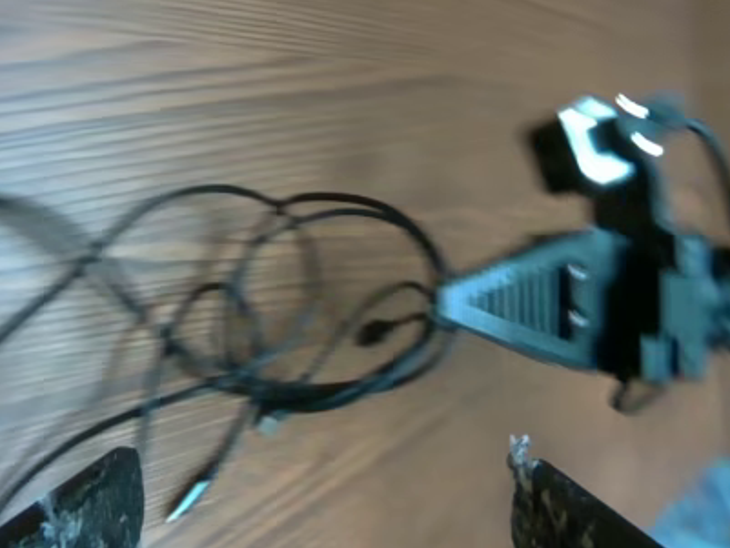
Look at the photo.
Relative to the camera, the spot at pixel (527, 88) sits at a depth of 61 centimeters.
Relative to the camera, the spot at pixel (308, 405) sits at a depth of 41 centimeters.
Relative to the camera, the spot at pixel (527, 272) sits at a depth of 27 centimeters.
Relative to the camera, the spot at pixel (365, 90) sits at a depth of 46 centimeters.
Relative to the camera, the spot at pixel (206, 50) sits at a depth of 36 centimeters.
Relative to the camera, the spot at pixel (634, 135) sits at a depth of 28 centimeters.
